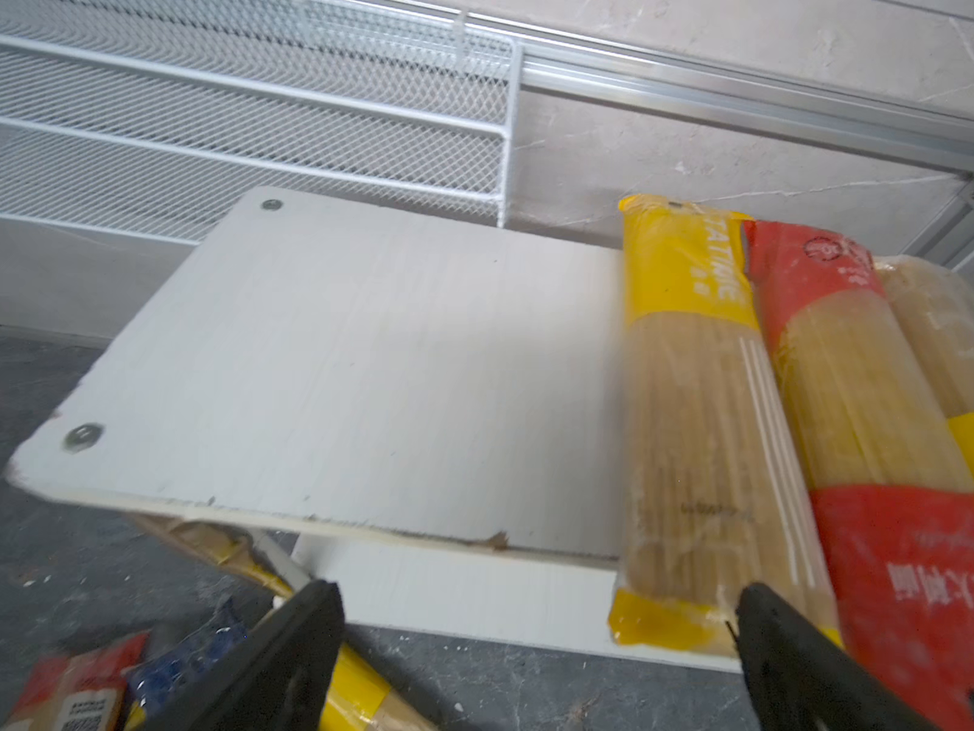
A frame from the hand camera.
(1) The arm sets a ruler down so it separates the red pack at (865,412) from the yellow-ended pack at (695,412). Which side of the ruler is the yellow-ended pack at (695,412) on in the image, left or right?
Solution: left
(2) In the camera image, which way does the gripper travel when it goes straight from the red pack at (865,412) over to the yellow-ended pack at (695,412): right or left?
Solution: left
